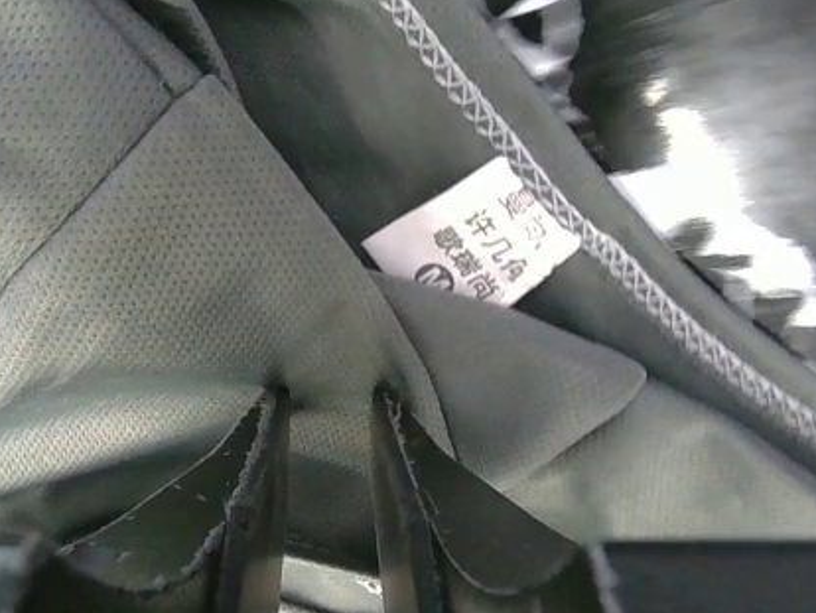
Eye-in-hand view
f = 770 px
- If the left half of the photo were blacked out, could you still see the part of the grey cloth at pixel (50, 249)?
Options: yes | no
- no
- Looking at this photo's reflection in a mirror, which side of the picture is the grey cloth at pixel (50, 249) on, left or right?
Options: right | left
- right
